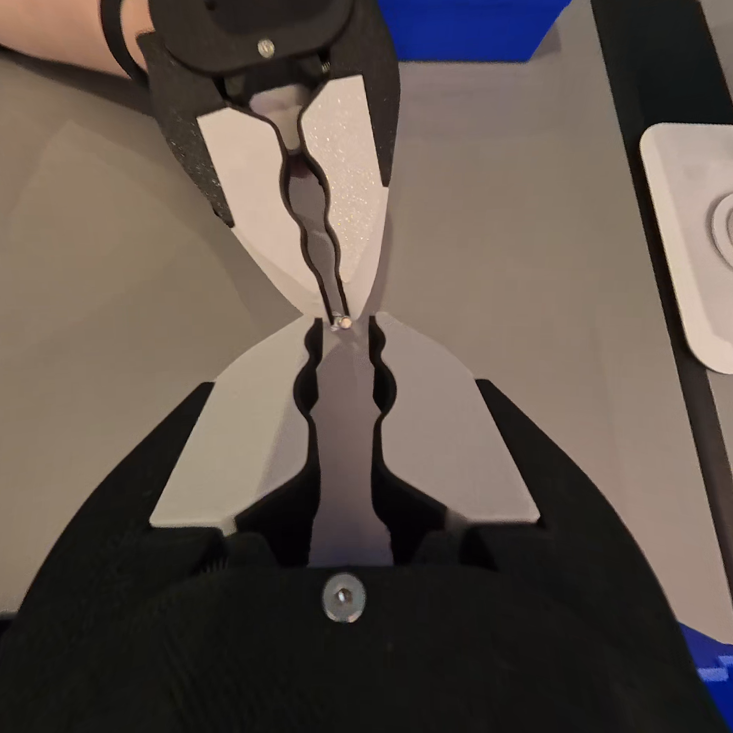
Which lies at a shorter distance from the camera: point x=453, y=453 or point x=729, y=291? point x=453, y=453
Quick check: how far is point x=453, y=453 from point x=310, y=214 in centimetres? 25.5
the depth at point x=599, y=343 in centimetres? 29.3
